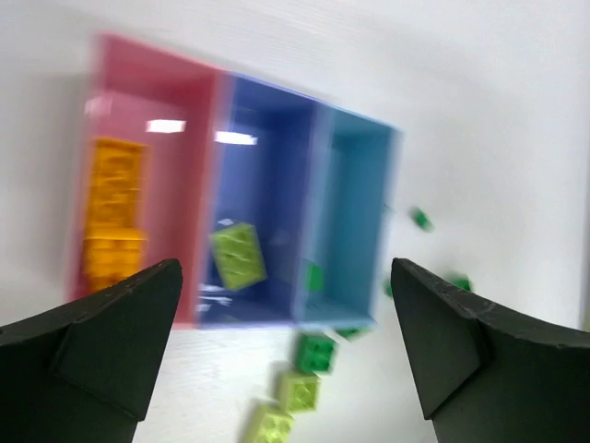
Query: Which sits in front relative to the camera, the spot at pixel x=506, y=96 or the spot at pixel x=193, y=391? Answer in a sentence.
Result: The nearer one is the spot at pixel x=193, y=391.
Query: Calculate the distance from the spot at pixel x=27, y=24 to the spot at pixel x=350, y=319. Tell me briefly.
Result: Approximately 311 mm.
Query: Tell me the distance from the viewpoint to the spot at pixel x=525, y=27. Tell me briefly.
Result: About 486 mm from the camera.
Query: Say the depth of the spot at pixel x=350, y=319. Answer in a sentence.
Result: The camera is 298 mm from the spot at pixel x=350, y=319.
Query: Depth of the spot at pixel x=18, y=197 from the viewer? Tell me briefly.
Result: Somewhere near 240 mm.
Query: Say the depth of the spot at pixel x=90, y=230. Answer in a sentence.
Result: It's about 220 mm away.
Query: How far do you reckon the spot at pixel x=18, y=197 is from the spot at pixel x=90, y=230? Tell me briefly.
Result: Close to 67 mm.
